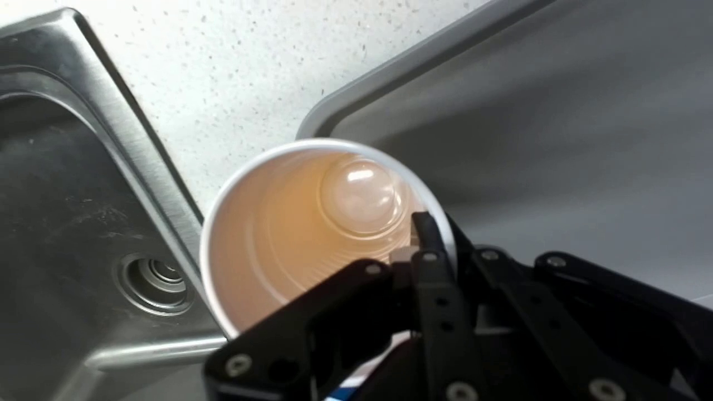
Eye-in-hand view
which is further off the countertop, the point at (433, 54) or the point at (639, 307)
point at (639, 307)
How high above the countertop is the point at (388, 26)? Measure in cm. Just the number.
0.0
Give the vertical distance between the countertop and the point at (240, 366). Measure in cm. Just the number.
21.3
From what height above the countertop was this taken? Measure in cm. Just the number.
26.5
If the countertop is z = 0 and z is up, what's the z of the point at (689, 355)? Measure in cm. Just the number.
19.8
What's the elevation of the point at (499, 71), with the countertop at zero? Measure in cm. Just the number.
0.0
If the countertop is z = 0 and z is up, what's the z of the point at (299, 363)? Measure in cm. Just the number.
21.1
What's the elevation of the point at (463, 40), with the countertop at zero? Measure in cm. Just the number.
1.6
